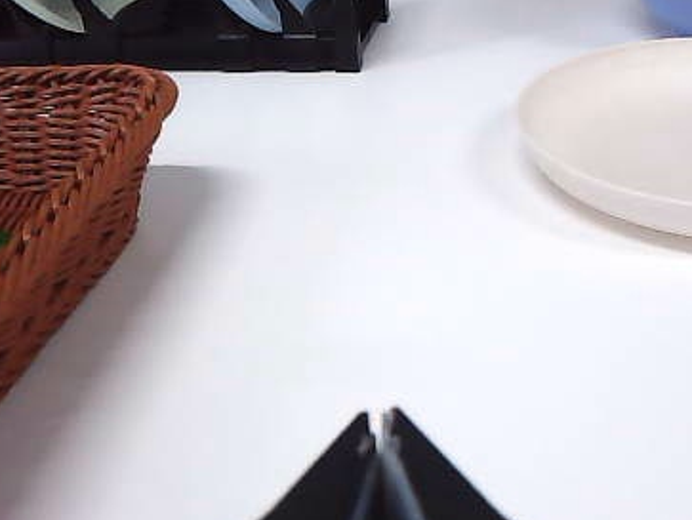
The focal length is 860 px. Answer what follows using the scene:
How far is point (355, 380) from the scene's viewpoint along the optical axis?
0.31 m

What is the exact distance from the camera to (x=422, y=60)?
58.1 cm

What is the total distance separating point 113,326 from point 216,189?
0.12 m

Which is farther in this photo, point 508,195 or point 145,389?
point 508,195

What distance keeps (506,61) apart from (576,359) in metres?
0.31

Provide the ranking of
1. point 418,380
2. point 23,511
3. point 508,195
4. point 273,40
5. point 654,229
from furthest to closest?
1. point 273,40
2. point 508,195
3. point 654,229
4. point 418,380
5. point 23,511

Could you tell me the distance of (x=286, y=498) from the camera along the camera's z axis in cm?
10.0

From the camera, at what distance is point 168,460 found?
285 mm

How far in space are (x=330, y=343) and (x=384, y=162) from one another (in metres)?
0.15

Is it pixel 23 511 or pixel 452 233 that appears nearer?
pixel 23 511

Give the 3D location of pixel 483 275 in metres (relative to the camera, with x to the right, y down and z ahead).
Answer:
(0.057, 0.006, 0.357)

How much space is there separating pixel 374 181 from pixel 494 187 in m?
0.06

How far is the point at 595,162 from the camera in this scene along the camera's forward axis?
1.377ft

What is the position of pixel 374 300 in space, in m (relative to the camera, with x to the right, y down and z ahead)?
(0.012, 0.016, 0.350)

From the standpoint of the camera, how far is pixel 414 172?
0.44 metres

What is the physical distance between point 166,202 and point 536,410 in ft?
0.76

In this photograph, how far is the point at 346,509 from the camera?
96 mm

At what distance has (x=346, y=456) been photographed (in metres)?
0.11

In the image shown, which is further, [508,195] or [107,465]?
[508,195]

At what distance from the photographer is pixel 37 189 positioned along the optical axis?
42.7 cm

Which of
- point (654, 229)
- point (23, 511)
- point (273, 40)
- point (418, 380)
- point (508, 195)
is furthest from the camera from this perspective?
point (273, 40)

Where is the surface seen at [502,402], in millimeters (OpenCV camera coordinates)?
(54, 49, 292)

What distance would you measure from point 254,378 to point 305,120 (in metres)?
0.23
